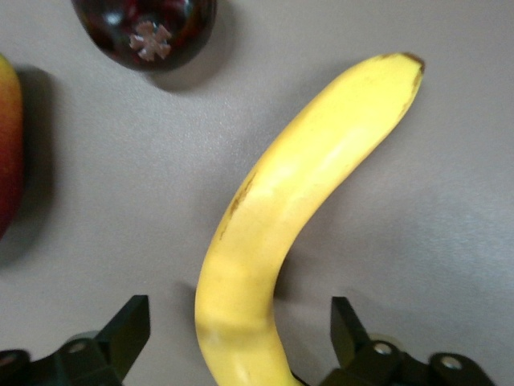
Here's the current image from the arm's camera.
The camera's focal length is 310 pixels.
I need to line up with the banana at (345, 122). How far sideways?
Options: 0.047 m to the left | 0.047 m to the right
0.047 m to the right

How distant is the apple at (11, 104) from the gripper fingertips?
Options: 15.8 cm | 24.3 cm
15.8 cm

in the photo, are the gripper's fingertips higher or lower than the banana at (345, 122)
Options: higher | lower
lower

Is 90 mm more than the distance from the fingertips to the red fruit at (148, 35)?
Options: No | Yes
No

